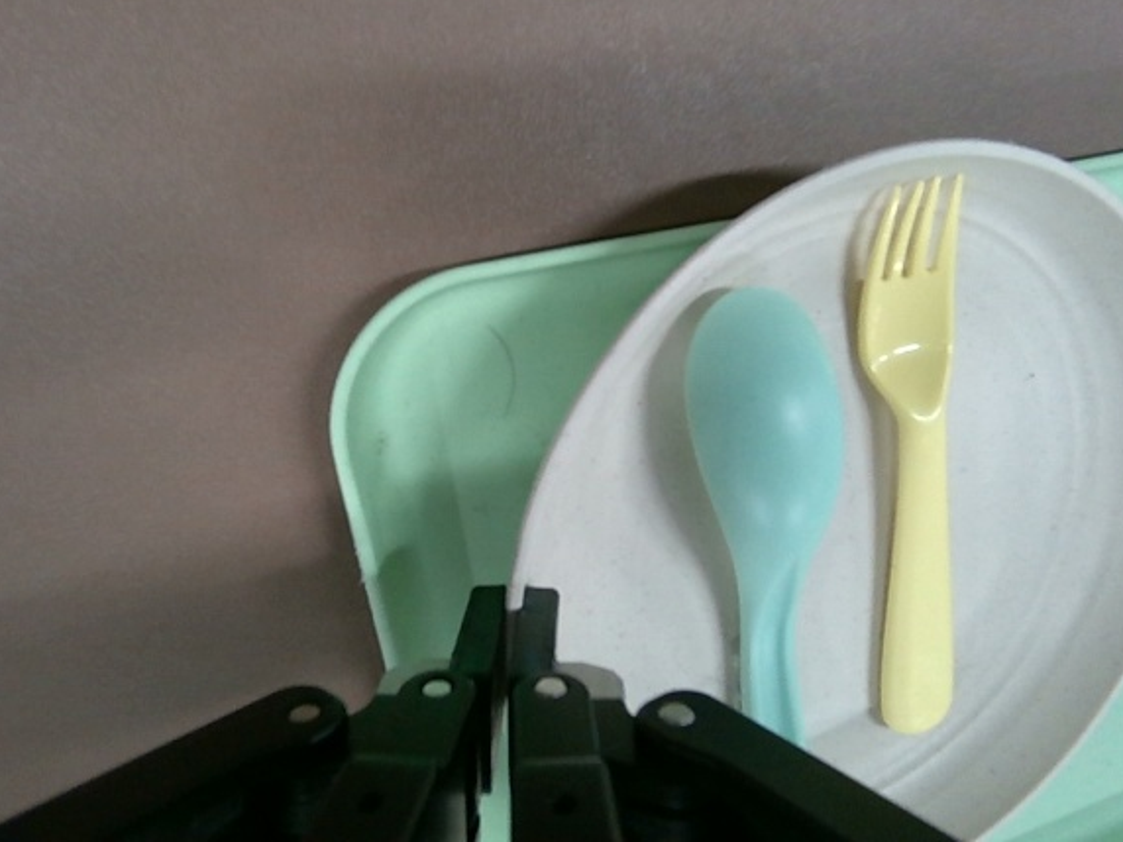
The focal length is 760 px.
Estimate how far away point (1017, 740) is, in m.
0.220
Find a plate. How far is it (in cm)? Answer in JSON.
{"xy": [1067, 385], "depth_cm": 20.5}
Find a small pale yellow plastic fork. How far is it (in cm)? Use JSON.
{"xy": [909, 283], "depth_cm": 17.9}
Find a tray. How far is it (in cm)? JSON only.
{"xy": [460, 381], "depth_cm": 16.8}
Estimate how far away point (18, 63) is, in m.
0.131
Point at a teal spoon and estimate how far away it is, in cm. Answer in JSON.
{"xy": [760, 389], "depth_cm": 16.5}
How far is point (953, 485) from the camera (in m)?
0.204
